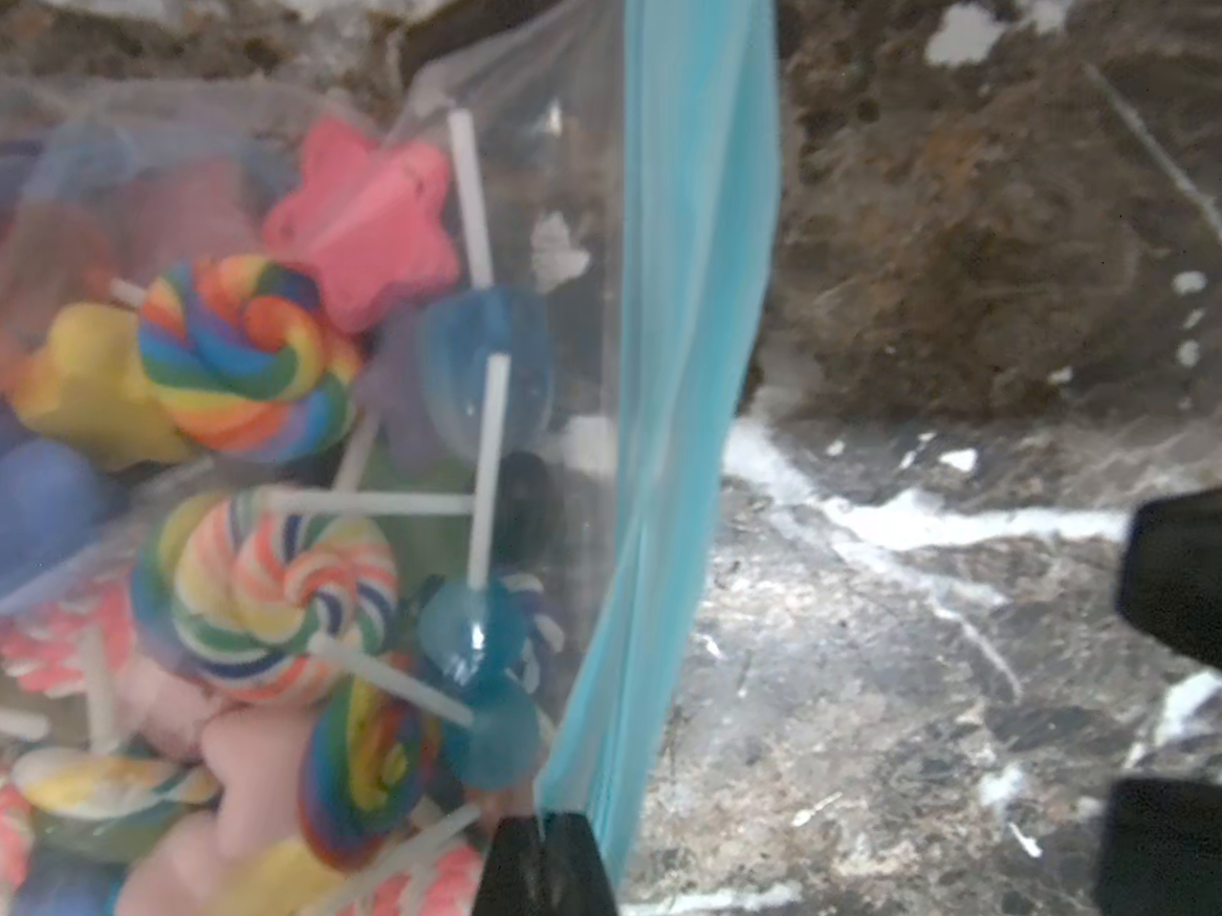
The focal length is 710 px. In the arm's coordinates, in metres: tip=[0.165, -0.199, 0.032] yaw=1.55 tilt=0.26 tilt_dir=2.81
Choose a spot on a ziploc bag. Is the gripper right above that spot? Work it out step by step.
Ziploc bag: at (585, 190)
Where the gripper would land: (524, 745)
Offset right in the picture ≈ 0.009 m
Offset up in the picture ≈ 0.083 m
Picture right, in the arm's axes = (cos(yaw), sin(yaw)) = (cos(1.55), sin(1.55)) = (0.021, 1.000)
Picture up, in the arm's axes = (-sin(yaw), cos(yaw)) = (-1.000, 0.021)
Move = offset right * picture right + offset up * picture up = 0.009 * (0.021, 1.000) + 0.083 * (-1.000, 0.021) = (-0.083, 0.011) m
Goal = tip + move = (0.165, -0.199) + (-0.083, 0.011) = (0.082, -0.188) m
Length of the move = sqrt((-0.083)^2 + 0.011^2) = 0.084 m
Lined up (within 0.02 m)? 0.084 >= 0.02, so no
